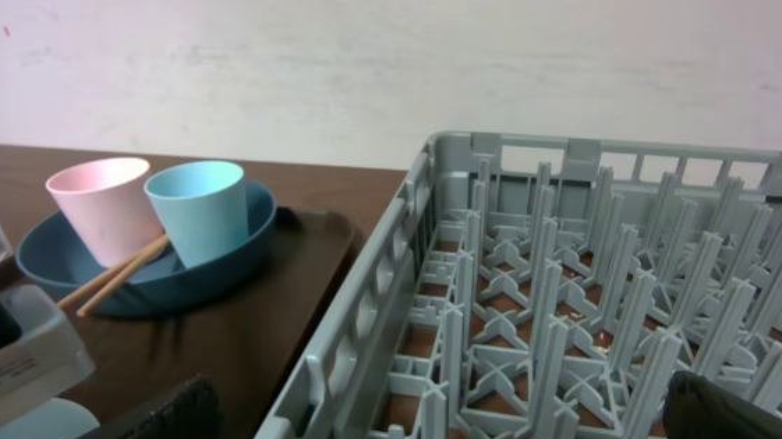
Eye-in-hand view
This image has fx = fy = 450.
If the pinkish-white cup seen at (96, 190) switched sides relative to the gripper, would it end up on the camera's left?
no

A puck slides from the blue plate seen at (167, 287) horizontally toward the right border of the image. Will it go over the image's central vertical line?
yes

